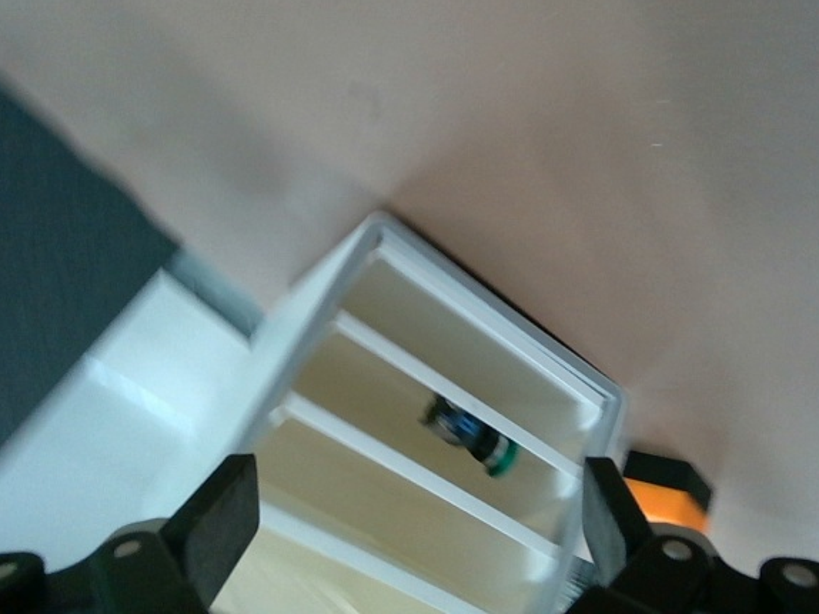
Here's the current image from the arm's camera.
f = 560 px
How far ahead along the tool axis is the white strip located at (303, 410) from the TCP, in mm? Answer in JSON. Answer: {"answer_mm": 199}
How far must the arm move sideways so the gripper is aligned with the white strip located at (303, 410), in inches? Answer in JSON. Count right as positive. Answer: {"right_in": -3.6}
